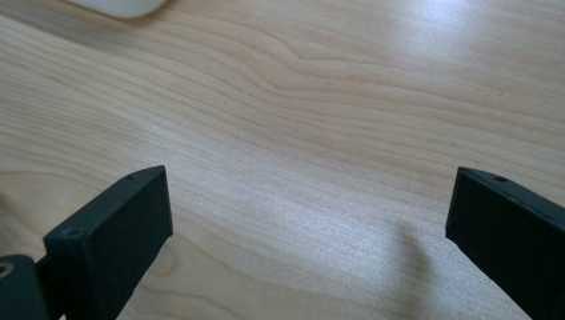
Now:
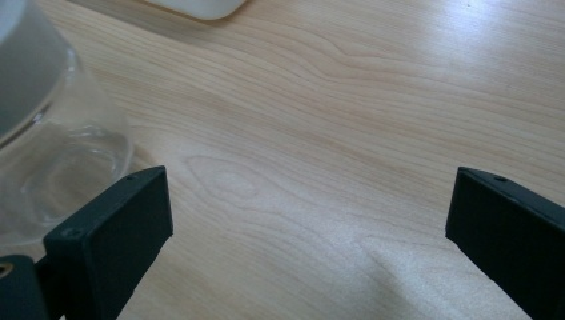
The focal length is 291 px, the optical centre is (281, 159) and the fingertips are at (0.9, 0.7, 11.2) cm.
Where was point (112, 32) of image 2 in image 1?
[1, 36]
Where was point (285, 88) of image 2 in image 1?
[222, 108]
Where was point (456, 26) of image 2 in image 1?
[434, 16]
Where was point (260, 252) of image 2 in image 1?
out of view
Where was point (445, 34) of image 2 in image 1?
[422, 27]
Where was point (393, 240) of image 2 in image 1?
out of view
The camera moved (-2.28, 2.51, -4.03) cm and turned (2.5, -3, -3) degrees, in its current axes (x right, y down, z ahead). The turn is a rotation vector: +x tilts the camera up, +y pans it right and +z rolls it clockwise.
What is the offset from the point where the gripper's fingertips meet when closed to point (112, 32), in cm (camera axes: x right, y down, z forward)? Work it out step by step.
In image 1: (1, 36)
Lens distortion: small
With the camera's turn undone = (1, 36) rotated by (-2.5, 3, 3) degrees = (39, 43)
Shift in x = 39 − 112 = -73 px
Pixels from centre = 39 − 281 = -242 px
Depth = (focal length × move right − pixels from centre × move ahead) ÷ shift = (291 × (-2.28) − (-242) × (-4.03)) ÷ (-73) = (-663.48 − 975.26) ÷ (-73) = -1638.74 ÷ (-73) = 22.4 cm
Right of the camera ≈ -13.2 cm
Down from the camera ≈ -9.9 cm
Offset = (right, down, depth) − fingertips = (-13.2, -9.9, 22.4) − (0.9, 0.7, 11.2) = (-14.1, -10.6, 11.2) cm
Between the fingers? no
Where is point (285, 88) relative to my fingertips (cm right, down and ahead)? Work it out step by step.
In image 1: (222, 108)
Lens distortion: small
With the camera's turn undone = (222, 108) rotated by (-2.5, 3, 3) degrees = (240, 119)
Shift in x = 240 − 285 = -45 px
Pixels from centre = 240 − 281 = -41 px
Depth = (focal length × move right − pixels from centre × move ahead) ÷ shift = (291 × (-2.28) − (-41) × (-4.03)) ÷ (-45) = (-663.48 − 165.23) ÷ (-45) = -828.71 ÷ (-45) = 18.4 cm
Right of the camera = (x − centre x) × depth ÷ focal length = (285 − 281) × 18.4 ÷ 291 = 0.3 cm
Down from the camera = (y − centre y) × depth ÷ focal length = (88 − 159) × 18.4 ÷ 291 = -4.5 cm
Offset = (right, down, depth) − fingertips = (0.3, -4.5, 18.4) − (0.9, 0.7, 11.2) = (-0.6, -5.2, 7.2) cm
Between the fingers? no
